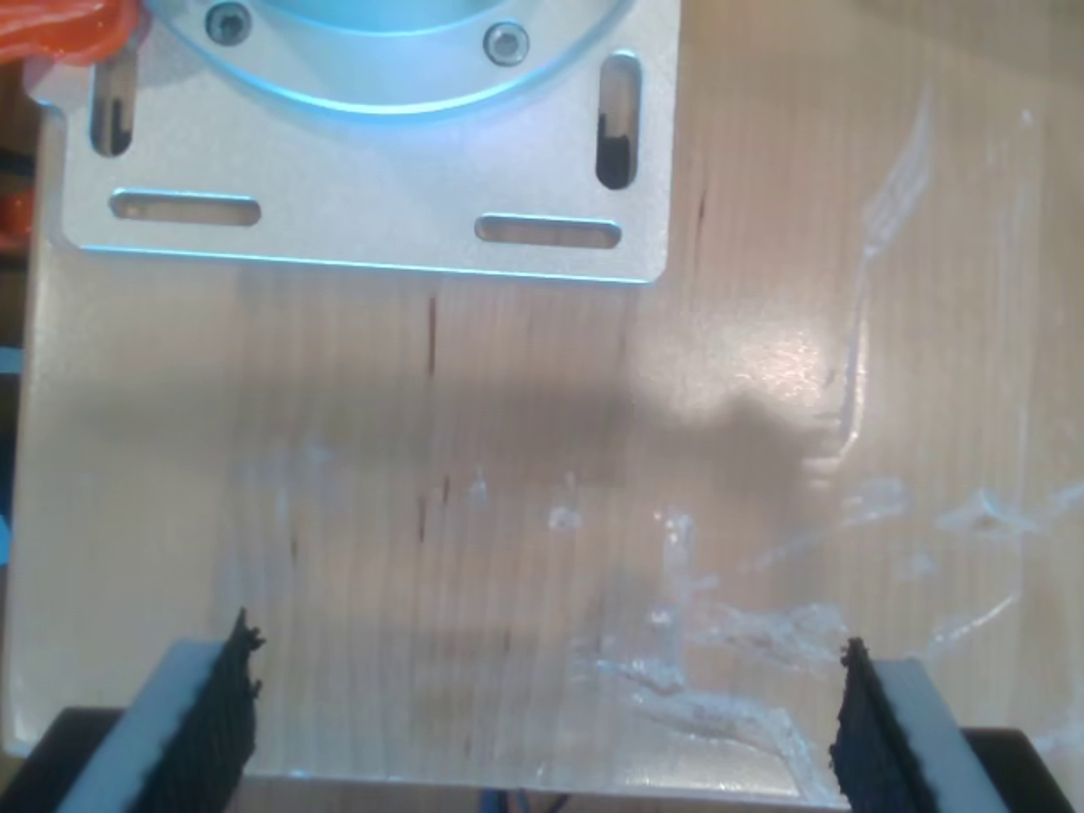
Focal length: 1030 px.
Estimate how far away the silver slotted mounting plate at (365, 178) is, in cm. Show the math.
Real size ≈ 12.4 cm
Opposite edges: (66, 141), (671, 141)
Size in pixels = 671 − 66 = 605 px
Distance from the camera = focal length × real size / size in pixels = 1030 × 12.4 / 605 = 21.1 cm
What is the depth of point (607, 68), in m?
0.221
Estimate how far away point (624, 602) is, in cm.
22.2
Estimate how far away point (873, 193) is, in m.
0.227
